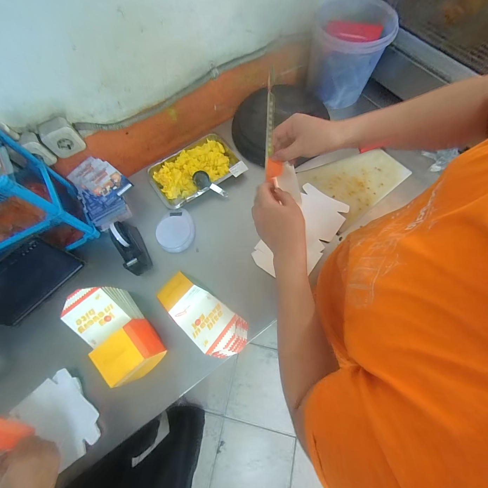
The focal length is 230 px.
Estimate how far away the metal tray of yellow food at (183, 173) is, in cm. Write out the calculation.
Edges: (155, 191), (232, 150)
Actual size ≈ 30.7 cm
Size in the image = √((232 - 155)² + (191 - 150)²) = 87 px
Depth = focal length · actual size / size in the image = 230 · 30.7 / 87 = 81.2 cm
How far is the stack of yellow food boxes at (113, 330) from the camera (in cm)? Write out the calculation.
Edges: (80, 288), (143, 376)
Actual size ≈ 27.1 cm
Size in the image = √((143 - 80)² + (376 - 288)²) = 108 px
Depth = focal length · actual size / size in the image = 230 · 27.1 / 108 = 57.7 cm
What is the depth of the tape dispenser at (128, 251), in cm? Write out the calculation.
Edges: (117, 221), (142, 274)
Actual size ≈ 17.9 cm
Size in the image = √((142 - 117)² + (274 - 221)²) = 59 px
Depth = focal length · actual size / size in the image = 230 · 17.9 / 59 = 69.8 cm
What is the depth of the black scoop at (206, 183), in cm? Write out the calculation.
Edges: (198, 170), (225, 197)
Actual size ≈ 12.9 cm
Size in the image = √((225 - 198)² + (197 - 170)²) = 38 px
Depth = focal length · actual size / size in the image = 230 · 12.9 / 38 = 78.1 cm
